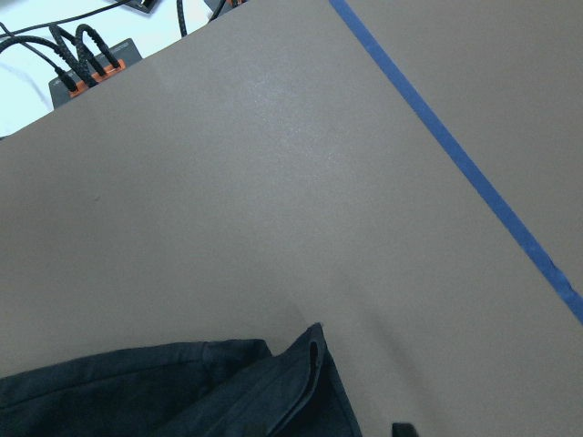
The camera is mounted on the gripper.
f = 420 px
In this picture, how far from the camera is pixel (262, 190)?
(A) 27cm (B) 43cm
A
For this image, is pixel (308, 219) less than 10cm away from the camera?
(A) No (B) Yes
A
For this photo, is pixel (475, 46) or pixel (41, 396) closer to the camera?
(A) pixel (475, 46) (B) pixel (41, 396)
B
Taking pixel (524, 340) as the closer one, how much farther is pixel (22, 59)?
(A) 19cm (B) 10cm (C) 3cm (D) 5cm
A
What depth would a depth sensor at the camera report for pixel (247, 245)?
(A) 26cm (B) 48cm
A
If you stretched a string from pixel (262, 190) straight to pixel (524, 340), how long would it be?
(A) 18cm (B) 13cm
A
